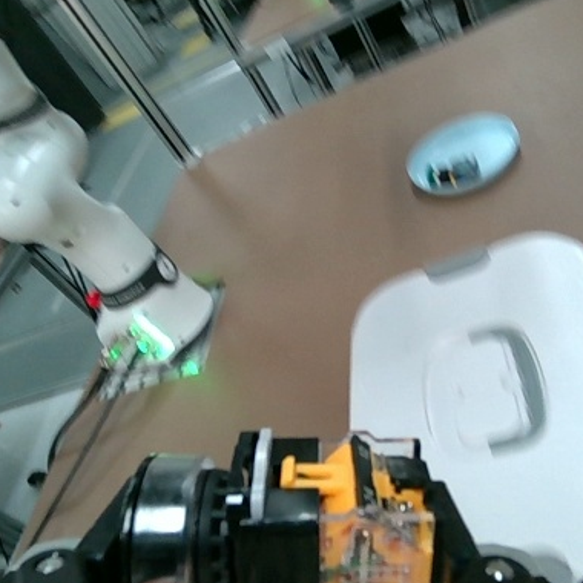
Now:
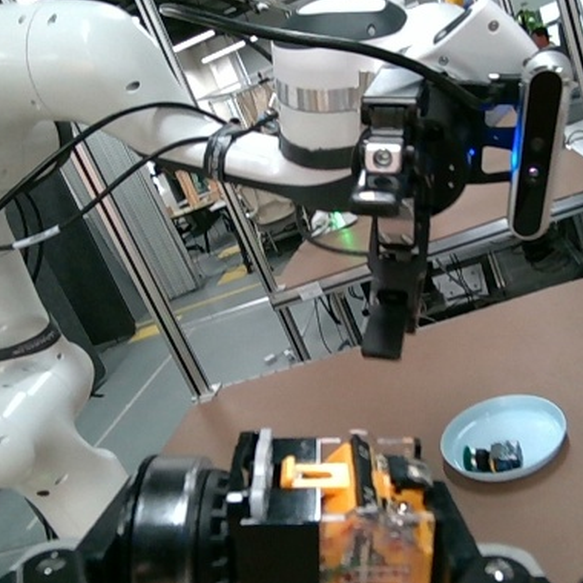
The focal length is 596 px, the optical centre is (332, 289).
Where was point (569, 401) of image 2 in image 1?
[524, 115]
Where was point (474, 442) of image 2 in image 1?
[436, 161]
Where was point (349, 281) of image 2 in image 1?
[316, 33]
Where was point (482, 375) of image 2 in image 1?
[446, 106]
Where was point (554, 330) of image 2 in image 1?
[515, 55]
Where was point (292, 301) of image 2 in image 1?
[260, 62]
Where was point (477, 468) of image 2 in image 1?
[441, 185]
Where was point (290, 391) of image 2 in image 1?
[270, 146]
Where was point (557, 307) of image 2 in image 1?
[520, 32]
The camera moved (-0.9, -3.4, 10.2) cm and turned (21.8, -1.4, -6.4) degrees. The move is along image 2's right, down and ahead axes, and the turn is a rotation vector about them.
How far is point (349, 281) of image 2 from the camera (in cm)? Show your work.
In image 1: (316, 33)
Lens distortion: small
With the camera's turn undone = (316, 33) rotated by (-21.8, 1.4, 6.4) degrees = (346, 274)
Disparity in y = 274 - 281 = -7 px, too small to triangulate
Depth ≈ 194.4 cm
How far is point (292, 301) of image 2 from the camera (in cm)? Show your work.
In image 1: (260, 62)
Lens distortion: small
With the camera's turn undone = (260, 62) rotated by (-21.8, 1.4, 6.4) degrees = (291, 293)
Disparity in y = 293 - 301 = -8 px, too small to triangulate
Depth ≈ 203.6 cm
